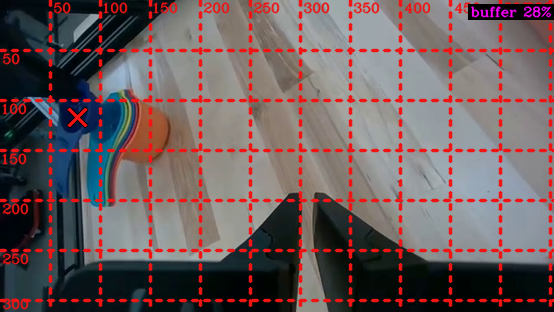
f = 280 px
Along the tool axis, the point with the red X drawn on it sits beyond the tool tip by 8.2 inches.
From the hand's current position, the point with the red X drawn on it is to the left.
